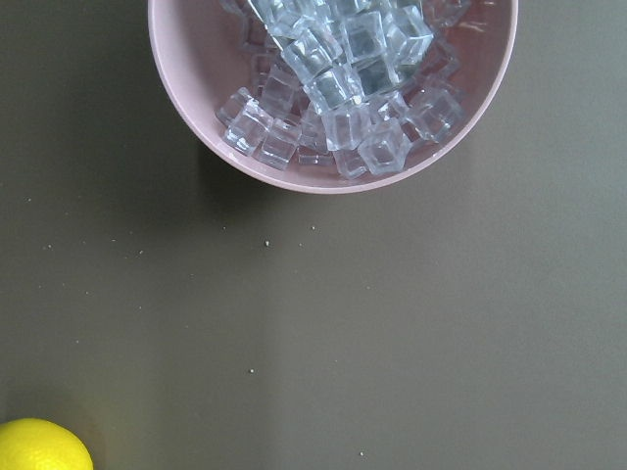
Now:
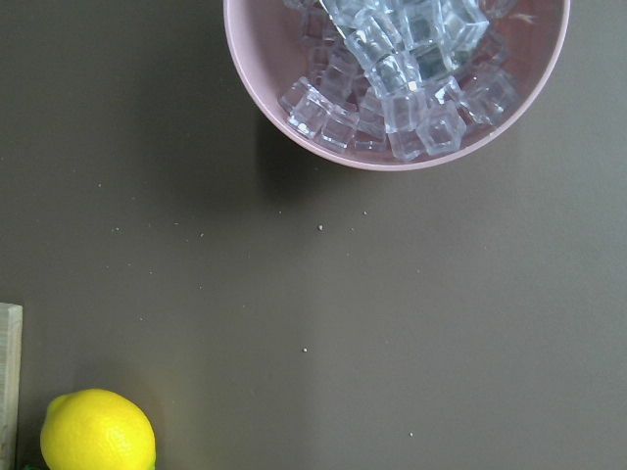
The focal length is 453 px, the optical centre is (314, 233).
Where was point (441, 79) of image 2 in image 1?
[386, 93]
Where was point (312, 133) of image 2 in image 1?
[251, 149]
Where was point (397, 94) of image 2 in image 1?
[339, 109]
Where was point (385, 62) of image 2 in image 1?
[324, 76]
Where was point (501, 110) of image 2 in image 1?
[447, 126]
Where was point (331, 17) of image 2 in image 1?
[266, 26]
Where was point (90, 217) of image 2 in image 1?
[20, 233]
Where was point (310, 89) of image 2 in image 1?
[248, 102]
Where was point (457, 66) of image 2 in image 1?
[401, 80]
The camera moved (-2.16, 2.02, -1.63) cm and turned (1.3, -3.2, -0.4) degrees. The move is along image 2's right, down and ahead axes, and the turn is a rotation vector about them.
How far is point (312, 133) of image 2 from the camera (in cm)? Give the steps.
In image 1: (251, 149)
Lens distortion: small
Without the rotation = (251, 149) rotated by (-1.3, 3.2, 0.4) degrees = (277, 160)
Parallax in x = 277 - 312 = -35 px
Pixels from centre = 277 - 314 = -37 px
Depth = (focal length * move right - pixels from centre * move ahead) / parallax = (453 * (-2.16) - (-37) * (-1.63)) / (-35) = (-978.48 - 60.31) / (-35) = -1038.79 / (-35) = 29.7 cm
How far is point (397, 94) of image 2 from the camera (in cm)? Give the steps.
In image 1: (339, 109)
Lens distortion: small
Without the rotation = (339, 109) rotated by (-1.3, 3.2, 0.4) degrees = (365, 120)
Parallax in x = 365 - 397 = -32 px
Pixels from centre = 365 - 314 = 51 px
Depth = (focal length * move right - pixels from centre * move ahead) / parallax = (453 * (-2.16) - 51 * (-1.63)) / (-32) = (-978.48 - (-83.13)) / (-32) = -895.35 / (-32) = 28.0 cm
